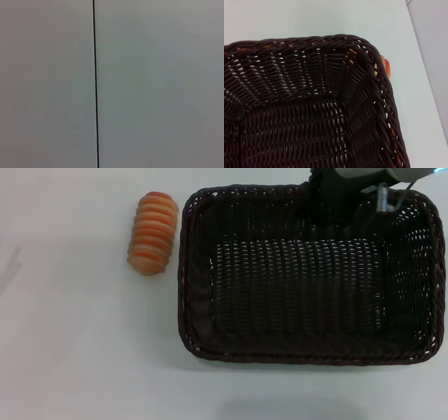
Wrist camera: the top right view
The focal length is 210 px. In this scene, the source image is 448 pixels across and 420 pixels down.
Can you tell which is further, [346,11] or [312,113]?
[346,11]

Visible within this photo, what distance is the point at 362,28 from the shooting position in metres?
0.476

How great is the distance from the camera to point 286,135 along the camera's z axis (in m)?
0.337

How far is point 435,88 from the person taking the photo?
47.1cm

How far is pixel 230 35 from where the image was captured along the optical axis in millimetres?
377

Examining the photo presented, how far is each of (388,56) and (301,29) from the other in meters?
0.196

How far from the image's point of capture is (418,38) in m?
0.517

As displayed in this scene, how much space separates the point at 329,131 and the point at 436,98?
0.262m

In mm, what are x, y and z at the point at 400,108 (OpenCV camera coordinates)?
(123, 49, 422)

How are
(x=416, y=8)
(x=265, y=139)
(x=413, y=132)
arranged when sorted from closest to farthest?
(x=265, y=139)
(x=413, y=132)
(x=416, y=8)

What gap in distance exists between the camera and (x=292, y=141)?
0.335 meters

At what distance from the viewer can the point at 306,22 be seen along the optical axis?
434mm

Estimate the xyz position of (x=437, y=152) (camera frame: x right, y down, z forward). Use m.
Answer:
(0.194, 0.132, 0.419)

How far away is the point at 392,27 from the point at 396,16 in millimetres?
44

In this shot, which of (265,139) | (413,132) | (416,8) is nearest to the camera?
(265,139)

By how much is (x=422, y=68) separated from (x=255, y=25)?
1.218 ft

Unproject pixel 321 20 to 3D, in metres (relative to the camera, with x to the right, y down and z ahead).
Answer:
(-0.036, -0.136, 0.448)

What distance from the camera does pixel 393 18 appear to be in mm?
532

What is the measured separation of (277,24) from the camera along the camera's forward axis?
0.415 metres

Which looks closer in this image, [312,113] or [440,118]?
[312,113]

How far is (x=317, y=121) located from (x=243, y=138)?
11.7cm

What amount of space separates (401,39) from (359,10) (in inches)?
4.79

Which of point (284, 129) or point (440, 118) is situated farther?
point (440, 118)
